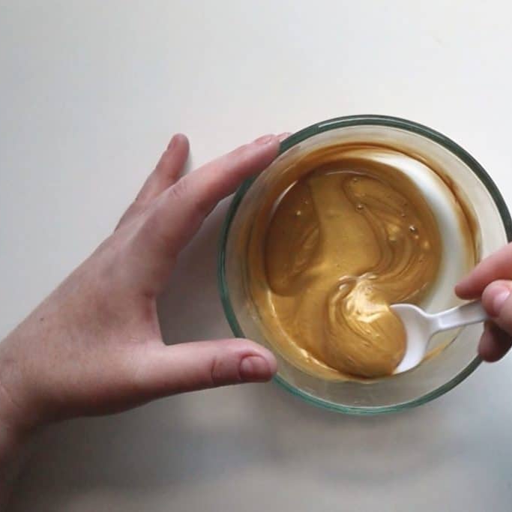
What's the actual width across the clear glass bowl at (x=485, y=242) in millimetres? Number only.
149

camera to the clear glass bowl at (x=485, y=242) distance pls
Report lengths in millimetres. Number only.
445

